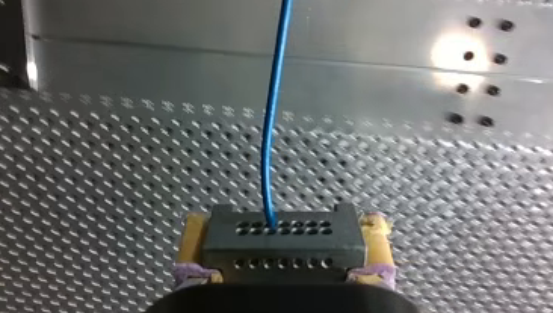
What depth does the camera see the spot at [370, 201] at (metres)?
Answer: Approx. 0.478 metres.
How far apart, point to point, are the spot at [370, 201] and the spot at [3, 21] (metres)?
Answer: Approx. 0.395 metres.
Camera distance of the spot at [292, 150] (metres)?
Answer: Approx. 0.464 metres.
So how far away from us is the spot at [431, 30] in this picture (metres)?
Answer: Approx. 0.428 metres.
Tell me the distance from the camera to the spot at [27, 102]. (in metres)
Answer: Approx. 0.453 metres.
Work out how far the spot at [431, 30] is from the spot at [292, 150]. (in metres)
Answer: Approx. 0.174 metres.
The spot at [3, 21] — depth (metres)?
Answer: Approx. 0.426 metres.
